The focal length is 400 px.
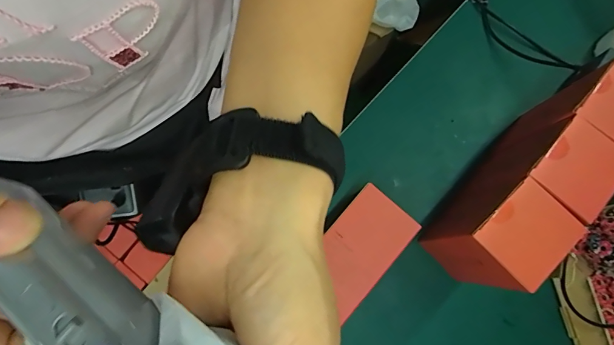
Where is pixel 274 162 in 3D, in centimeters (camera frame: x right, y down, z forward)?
(-1.4, -0.4, 16.8)

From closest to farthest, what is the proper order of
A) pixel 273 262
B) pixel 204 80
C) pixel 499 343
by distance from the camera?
pixel 273 262
pixel 204 80
pixel 499 343

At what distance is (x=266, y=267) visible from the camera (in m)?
0.15

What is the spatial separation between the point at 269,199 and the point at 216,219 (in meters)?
0.02

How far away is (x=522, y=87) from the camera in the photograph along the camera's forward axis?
1.936 ft

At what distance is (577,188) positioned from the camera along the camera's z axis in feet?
1.25

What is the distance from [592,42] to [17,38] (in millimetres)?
735

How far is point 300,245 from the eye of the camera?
15.1 centimetres

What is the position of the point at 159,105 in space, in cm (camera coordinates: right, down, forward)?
(-12.3, -5.6, 32.8)

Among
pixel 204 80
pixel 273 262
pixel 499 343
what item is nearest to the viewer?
pixel 273 262

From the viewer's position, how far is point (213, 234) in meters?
0.16

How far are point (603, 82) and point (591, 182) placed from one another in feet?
0.38

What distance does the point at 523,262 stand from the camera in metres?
0.37

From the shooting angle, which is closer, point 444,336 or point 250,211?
point 250,211

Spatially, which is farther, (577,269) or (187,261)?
(577,269)

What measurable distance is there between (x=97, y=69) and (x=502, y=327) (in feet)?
1.82

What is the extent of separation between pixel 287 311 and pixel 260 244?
2.7 cm

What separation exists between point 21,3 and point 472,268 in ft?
1.46

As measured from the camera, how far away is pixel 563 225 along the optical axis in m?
0.38

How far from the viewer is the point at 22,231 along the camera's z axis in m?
0.14

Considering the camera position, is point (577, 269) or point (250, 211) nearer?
point (250, 211)

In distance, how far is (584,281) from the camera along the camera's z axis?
0.53 m

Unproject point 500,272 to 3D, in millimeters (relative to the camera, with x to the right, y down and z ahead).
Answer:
(186, 97, 385)
